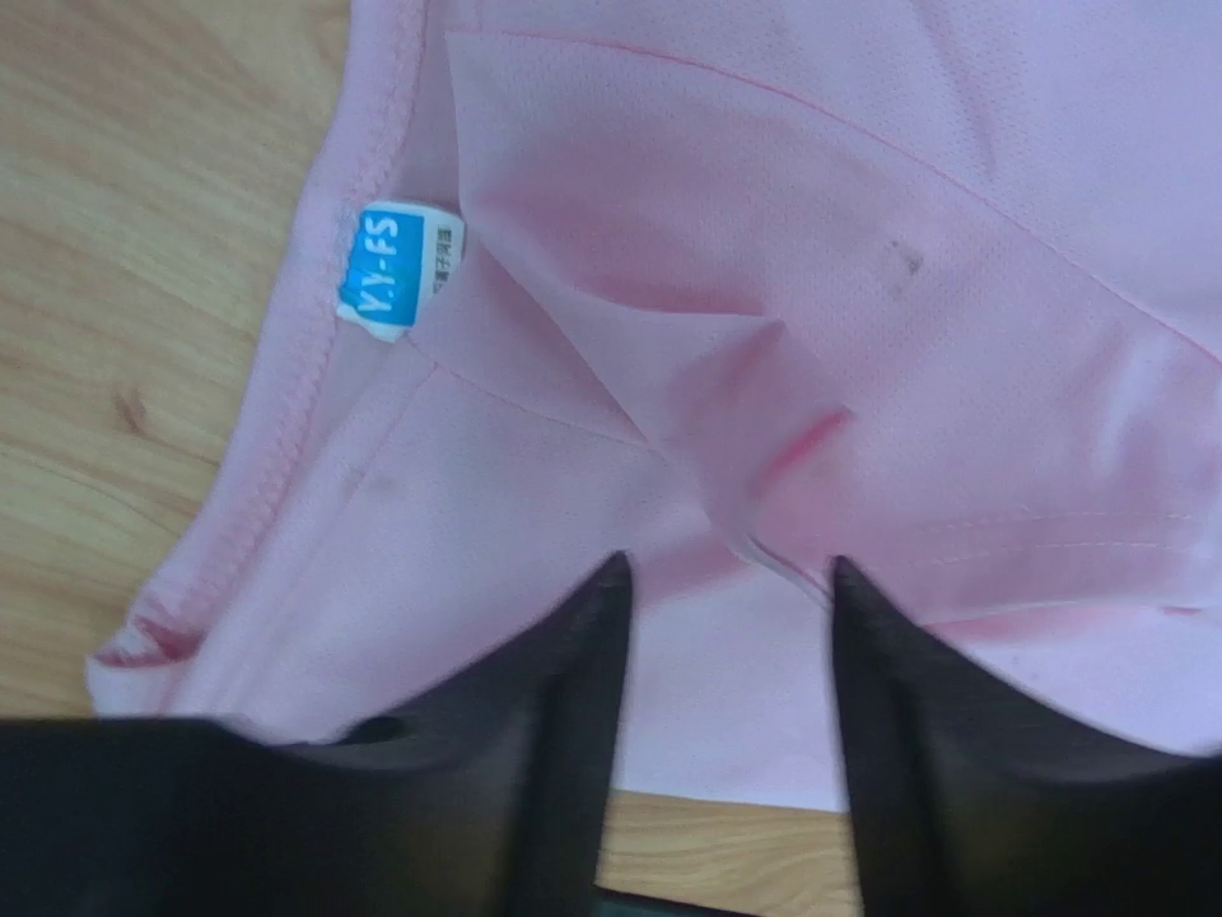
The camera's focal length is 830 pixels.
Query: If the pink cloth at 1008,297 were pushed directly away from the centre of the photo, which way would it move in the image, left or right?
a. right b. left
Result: a. right
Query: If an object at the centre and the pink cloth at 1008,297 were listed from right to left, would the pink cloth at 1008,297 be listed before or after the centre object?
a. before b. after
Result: a. before
